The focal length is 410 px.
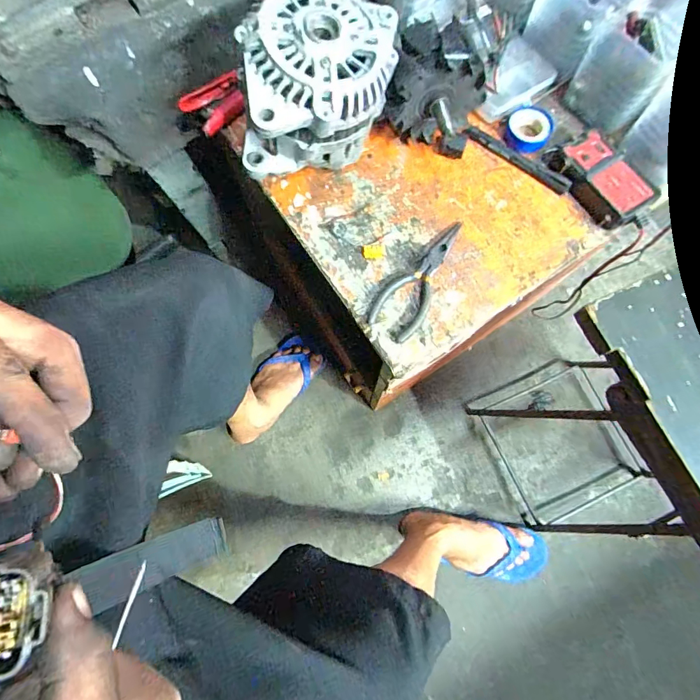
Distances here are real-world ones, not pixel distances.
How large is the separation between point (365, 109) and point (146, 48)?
10.97 inches

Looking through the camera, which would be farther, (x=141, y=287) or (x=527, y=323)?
(x=527, y=323)

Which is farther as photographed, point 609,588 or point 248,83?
point 609,588

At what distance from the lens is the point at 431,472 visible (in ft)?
2.865

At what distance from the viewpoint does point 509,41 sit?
1.598 ft

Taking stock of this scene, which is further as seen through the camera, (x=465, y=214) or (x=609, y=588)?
(x=609, y=588)

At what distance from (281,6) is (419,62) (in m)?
0.139

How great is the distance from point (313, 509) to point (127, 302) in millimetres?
631

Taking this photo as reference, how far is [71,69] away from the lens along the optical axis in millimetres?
441

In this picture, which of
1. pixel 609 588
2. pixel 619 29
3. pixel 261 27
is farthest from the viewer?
pixel 609 588

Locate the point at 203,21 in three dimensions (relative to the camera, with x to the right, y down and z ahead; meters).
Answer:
(-0.169, -0.379, 0.467)

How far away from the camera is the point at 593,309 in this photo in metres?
0.405

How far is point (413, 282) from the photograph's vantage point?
44.1 centimetres

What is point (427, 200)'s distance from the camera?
471 mm

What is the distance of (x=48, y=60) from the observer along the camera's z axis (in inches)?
17.03

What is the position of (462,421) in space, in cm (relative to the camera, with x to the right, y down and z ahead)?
(24.5, 15.7, 89.3)

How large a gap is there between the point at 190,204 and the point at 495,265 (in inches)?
20.16

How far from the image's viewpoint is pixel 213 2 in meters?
0.463

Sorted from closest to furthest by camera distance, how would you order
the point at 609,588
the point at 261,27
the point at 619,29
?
the point at 261,27 < the point at 619,29 < the point at 609,588

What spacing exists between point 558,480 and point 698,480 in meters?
0.531

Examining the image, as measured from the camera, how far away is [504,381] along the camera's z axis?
91.5cm

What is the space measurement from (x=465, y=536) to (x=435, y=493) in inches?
4.34

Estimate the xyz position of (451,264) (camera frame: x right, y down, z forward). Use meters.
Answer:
(0.111, -0.094, 0.447)
